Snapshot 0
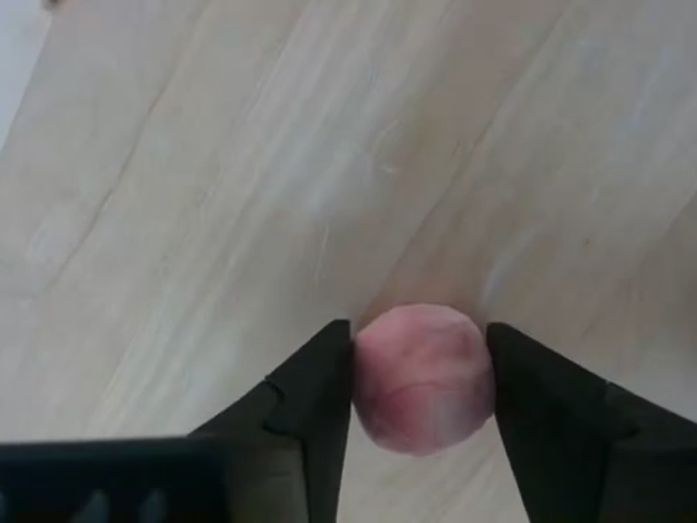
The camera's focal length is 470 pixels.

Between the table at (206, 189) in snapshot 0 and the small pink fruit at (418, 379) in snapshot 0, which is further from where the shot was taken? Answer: table
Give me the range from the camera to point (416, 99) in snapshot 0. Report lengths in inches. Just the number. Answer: 3.9
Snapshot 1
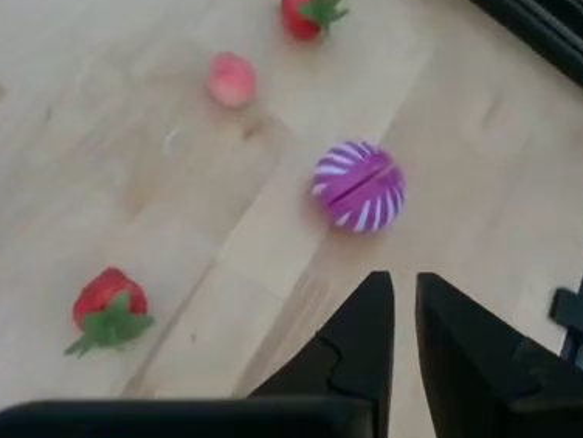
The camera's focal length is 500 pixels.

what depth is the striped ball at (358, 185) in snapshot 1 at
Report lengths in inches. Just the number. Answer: 11.1
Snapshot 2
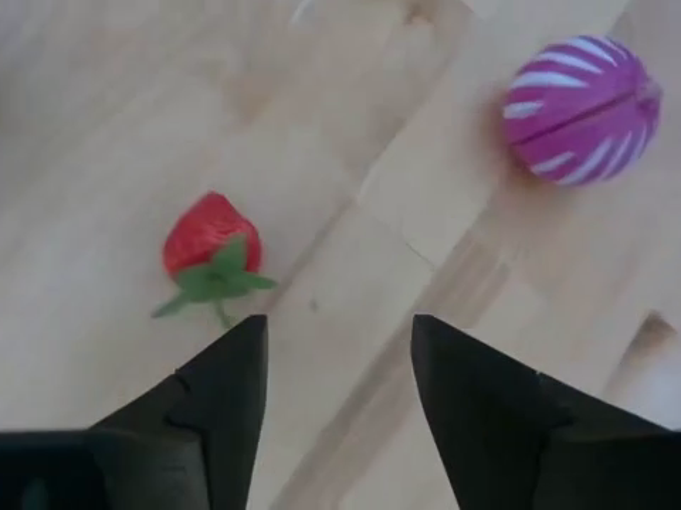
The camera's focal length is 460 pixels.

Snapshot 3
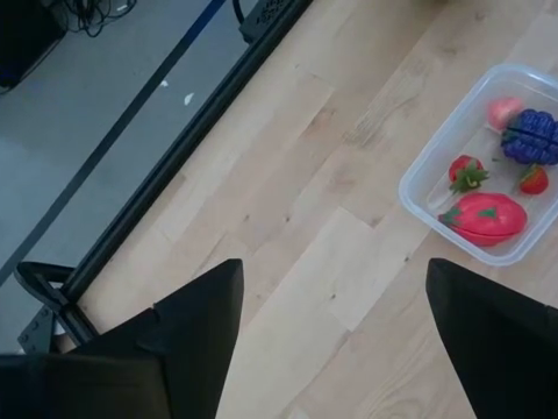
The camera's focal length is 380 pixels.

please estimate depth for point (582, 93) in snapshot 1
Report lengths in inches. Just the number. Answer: 16.1
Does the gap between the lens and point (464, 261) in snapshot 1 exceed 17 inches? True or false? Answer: false
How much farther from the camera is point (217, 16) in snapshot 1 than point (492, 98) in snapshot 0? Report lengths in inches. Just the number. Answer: 9.5
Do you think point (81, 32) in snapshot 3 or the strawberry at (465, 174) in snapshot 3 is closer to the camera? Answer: strawberry at (465, 174) in snapshot 3
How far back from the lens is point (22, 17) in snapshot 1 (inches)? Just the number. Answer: 12.1
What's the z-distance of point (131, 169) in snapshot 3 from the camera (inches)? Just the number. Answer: 66.4
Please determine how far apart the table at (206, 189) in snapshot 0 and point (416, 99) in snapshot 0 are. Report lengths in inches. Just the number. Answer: 2.0
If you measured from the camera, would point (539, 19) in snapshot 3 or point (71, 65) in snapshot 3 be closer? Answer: point (539, 19) in snapshot 3
